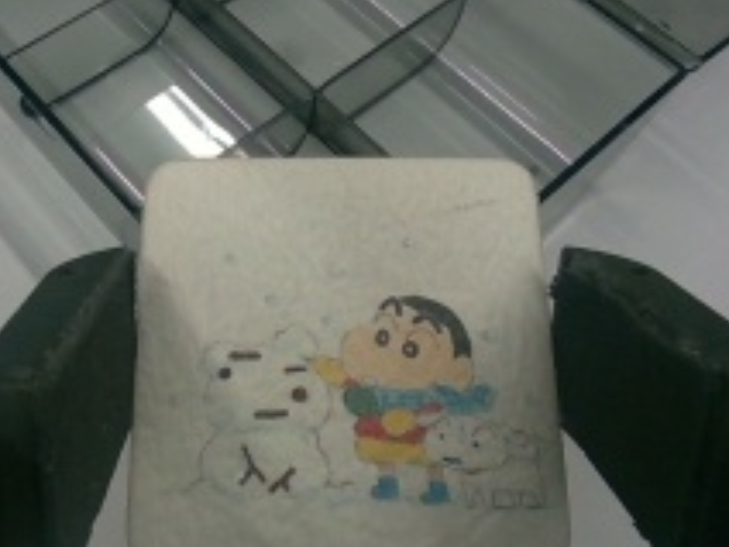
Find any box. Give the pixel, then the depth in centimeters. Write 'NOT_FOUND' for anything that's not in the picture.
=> 311,1, 24 centimetres
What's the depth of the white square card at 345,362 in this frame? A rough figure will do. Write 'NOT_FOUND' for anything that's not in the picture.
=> About 9 centimetres.
